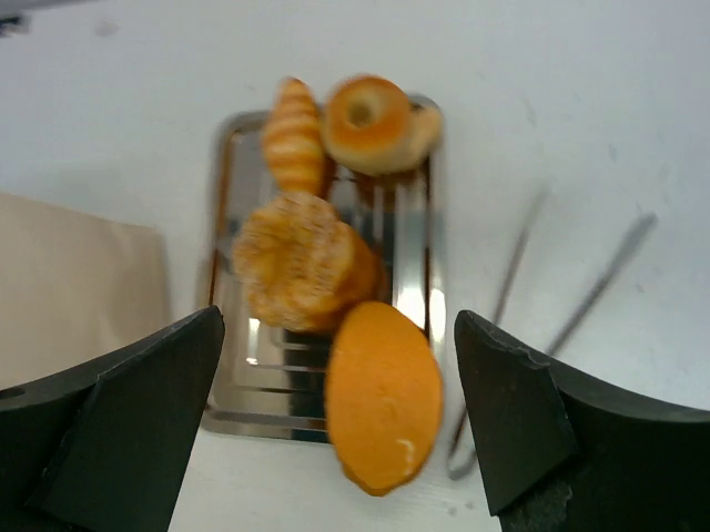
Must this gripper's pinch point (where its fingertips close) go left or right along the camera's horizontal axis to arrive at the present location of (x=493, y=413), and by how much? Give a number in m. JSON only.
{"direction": "right", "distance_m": 0.042}

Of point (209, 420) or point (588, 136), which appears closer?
point (588, 136)

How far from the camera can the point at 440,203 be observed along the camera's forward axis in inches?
16.74

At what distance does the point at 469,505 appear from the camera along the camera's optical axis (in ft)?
1.214

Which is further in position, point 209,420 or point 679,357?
point 209,420

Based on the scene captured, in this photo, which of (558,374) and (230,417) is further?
(230,417)

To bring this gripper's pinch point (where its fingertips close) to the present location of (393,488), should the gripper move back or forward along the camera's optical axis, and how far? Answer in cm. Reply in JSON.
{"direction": "forward", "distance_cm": 17.2}

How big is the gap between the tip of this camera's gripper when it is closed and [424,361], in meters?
0.218

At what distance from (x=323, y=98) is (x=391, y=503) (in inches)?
16.48

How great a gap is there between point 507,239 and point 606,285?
0.092 metres

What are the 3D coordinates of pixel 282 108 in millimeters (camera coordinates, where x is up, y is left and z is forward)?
(169, 75, 444)

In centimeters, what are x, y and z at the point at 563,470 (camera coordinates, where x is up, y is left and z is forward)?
(-3.5, -3.6, 7.5)

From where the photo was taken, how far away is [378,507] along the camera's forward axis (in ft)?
1.275

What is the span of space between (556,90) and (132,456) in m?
0.462

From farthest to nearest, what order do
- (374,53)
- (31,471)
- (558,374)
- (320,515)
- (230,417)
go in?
(374,53) > (230,417) > (320,515) > (558,374) > (31,471)

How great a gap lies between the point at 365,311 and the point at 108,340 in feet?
0.716

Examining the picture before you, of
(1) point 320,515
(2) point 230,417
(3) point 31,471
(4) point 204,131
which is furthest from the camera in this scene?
(4) point 204,131

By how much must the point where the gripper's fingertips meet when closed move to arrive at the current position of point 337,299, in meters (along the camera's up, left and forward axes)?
(-0.007, 0.009, 0.220)

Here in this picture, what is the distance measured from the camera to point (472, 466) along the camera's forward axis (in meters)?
0.376

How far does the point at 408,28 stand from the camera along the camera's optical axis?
474mm

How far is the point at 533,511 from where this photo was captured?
87mm

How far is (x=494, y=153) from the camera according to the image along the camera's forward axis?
1.390ft

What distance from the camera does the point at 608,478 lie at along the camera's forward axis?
0.204 feet

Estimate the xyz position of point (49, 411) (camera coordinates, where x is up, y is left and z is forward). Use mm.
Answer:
(-22, 49, 68)

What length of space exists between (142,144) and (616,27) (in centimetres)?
53.9

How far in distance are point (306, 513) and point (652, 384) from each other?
1.061 feet

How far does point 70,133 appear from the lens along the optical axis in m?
0.574
